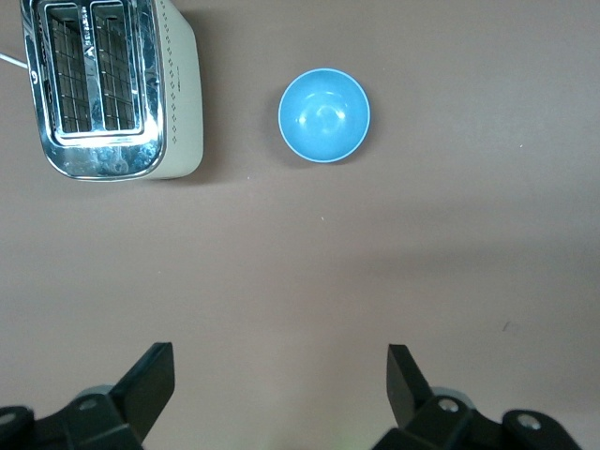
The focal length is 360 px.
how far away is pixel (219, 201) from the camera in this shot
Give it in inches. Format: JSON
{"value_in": 23.9}

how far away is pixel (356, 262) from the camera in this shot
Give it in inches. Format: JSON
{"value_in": 24.2}

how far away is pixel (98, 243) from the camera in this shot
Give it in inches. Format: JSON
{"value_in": 24.5}

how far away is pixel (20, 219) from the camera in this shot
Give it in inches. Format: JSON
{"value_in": 24.4}

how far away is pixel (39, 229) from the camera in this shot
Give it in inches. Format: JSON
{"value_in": 24.5}

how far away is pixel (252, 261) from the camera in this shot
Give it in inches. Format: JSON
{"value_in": 24.4}

